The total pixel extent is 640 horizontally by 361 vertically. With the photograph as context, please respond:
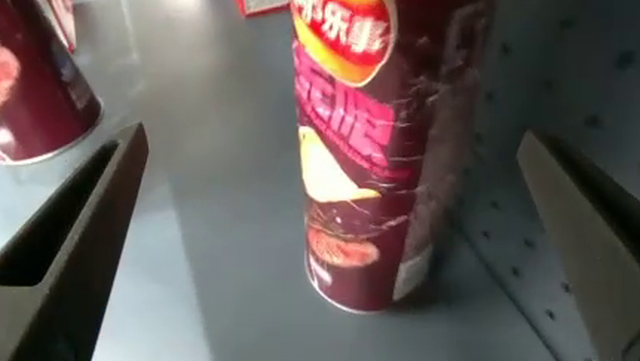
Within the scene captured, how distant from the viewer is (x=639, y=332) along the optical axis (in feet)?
0.269

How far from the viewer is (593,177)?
100 mm

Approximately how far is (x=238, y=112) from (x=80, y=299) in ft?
0.933

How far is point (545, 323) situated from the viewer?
0.234 meters

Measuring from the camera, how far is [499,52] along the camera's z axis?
201 mm

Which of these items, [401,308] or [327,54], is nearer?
[327,54]

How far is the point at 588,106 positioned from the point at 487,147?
64 millimetres

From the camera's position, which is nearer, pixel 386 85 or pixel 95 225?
pixel 95 225

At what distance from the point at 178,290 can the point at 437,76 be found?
0.192 metres

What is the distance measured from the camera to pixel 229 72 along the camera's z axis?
0.390 metres

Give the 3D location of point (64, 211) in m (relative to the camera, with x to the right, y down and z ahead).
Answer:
(-0.049, 0.006, 0.091)

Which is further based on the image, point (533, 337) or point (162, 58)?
point (162, 58)

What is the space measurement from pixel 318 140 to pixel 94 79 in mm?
295

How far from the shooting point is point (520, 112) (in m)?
0.202

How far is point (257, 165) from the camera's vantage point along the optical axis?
1.058ft

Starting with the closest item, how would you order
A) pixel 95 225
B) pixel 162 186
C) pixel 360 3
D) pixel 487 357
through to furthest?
pixel 95 225 < pixel 360 3 < pixel 487 357 < pixel 162 186

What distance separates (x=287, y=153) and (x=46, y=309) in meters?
0.259

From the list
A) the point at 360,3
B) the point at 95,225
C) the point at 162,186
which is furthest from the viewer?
the point at 162,186

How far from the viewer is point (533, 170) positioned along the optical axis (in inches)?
4.55

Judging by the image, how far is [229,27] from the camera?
433 mm

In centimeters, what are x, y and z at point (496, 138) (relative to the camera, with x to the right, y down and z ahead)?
(8.0, -1.9, 22.3)

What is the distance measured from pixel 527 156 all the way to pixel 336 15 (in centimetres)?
6.3

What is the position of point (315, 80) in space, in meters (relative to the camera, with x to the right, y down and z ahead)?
(-0.002, -0.034, 0.163)
